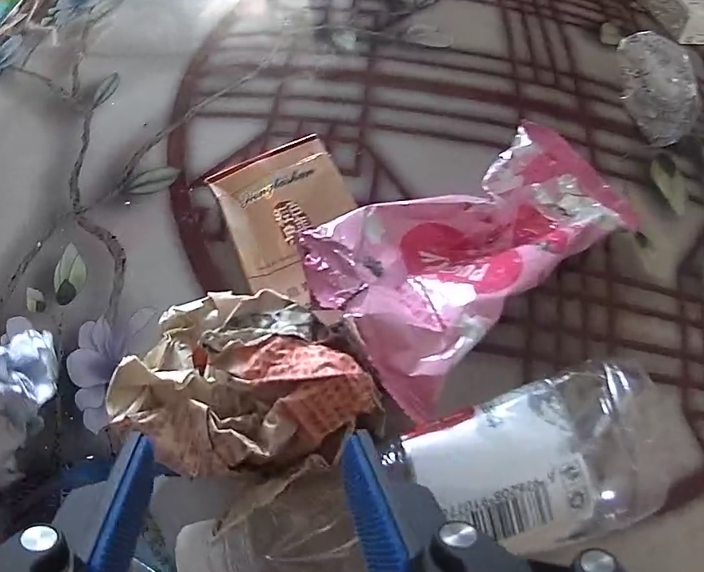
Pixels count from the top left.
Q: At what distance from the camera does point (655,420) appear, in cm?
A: 13.6 cm
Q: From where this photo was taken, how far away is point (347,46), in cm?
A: 27.8 cm
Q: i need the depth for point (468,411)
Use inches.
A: 5.9 in
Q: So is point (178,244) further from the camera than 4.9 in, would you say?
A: Yep
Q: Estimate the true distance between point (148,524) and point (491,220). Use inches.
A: 7.4 in
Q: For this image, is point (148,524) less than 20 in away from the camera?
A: Yep
